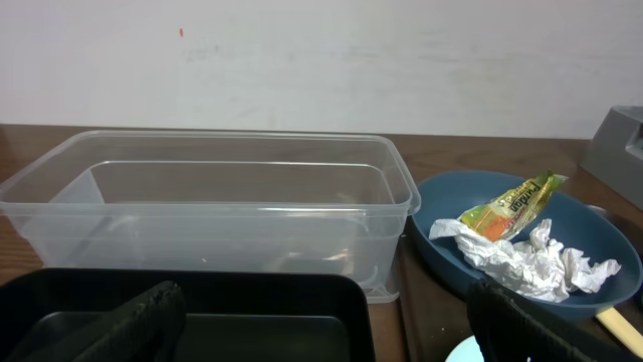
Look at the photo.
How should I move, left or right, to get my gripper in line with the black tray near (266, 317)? Left
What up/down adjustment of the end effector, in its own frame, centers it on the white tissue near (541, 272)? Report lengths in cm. Down: 12.0 centimetres
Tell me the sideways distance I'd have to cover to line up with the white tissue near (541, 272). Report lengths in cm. Right: 18.7 centimetres
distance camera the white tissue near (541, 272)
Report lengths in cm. 27.9 centimetres
